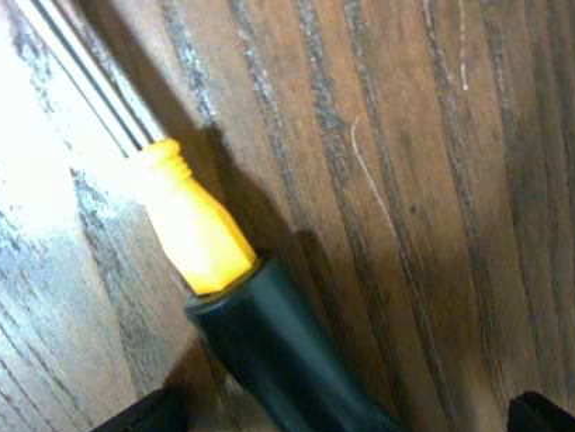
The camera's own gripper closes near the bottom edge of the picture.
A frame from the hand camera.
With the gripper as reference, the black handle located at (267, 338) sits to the left.
